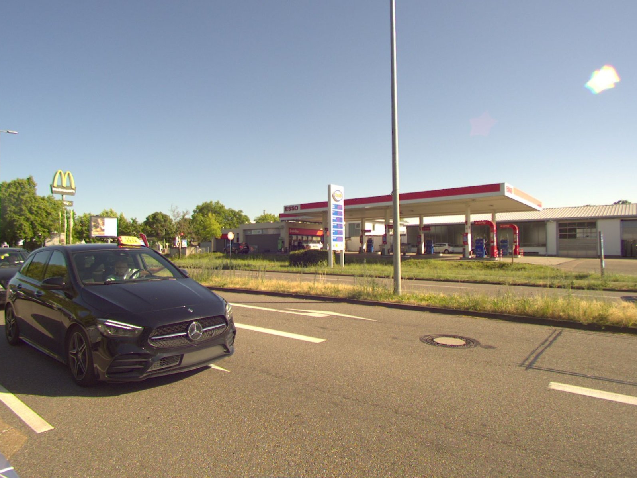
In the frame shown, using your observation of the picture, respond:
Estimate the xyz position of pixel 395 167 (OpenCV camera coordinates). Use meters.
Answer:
(1.90, -1.71, 10.04)

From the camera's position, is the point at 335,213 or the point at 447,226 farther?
the point at 447,226

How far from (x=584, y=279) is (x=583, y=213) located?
3590 cm

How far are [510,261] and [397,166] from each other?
28.8 metres

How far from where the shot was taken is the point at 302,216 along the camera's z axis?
47.8m

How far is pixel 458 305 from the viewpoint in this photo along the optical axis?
866 cm

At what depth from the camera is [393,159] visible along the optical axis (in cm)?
999

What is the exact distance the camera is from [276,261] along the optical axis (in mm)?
41307

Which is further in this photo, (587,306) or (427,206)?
(427,206)

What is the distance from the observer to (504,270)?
2808 centimetres

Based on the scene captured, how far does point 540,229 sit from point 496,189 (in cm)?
2358

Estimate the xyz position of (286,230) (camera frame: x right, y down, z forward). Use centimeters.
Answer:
(-454, -117, 5462)

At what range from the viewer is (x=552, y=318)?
24.6ft

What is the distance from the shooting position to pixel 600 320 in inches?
282

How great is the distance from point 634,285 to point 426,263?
15.4 metres

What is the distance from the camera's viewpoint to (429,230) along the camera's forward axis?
4809cm

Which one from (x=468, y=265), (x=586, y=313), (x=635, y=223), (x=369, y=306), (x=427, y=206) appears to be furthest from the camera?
(x=635, y=223)

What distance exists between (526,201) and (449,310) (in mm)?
34242

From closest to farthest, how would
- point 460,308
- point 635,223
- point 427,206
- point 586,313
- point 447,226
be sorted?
1. point 586,313
2. point 460,308
3. point 427,206
4. point 635,223
5. point 447,226

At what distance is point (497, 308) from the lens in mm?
8271

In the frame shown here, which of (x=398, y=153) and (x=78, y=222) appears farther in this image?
(x=78, y=222)

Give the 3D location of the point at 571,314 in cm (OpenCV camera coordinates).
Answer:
(453, 133, 754)

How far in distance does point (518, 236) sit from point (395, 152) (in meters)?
37.5
